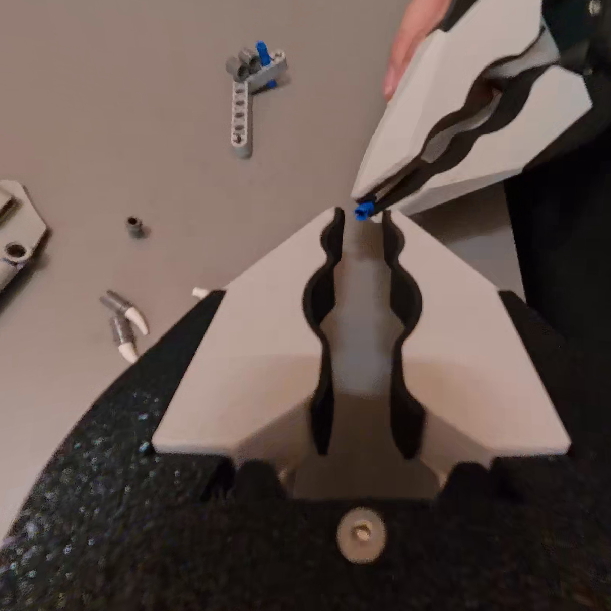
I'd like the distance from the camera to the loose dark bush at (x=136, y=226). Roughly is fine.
about 0.16 m

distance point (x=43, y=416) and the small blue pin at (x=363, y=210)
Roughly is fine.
about 0.12 m

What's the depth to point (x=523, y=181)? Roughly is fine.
about 0.24 m

